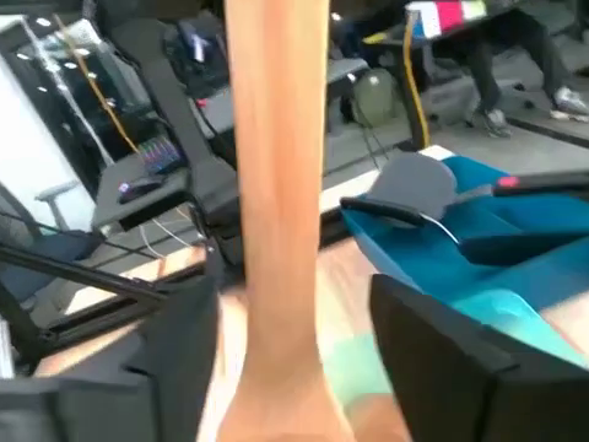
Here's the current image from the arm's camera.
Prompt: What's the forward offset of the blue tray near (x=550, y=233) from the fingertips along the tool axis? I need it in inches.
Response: That'd be 9.3 in.

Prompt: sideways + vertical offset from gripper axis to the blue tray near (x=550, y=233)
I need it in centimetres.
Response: The gripper should go 25.2 cm right and 8.2 cm down.

